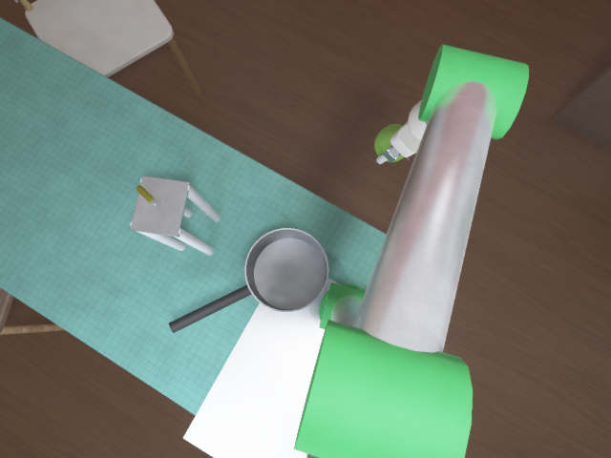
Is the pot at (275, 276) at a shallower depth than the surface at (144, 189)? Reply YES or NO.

NO

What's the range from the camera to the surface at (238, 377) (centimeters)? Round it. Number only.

94

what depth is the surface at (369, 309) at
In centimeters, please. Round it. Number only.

33

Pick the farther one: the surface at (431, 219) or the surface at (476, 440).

surface at (476, 440)

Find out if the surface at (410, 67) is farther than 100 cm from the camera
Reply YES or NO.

YES

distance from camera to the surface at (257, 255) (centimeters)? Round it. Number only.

97

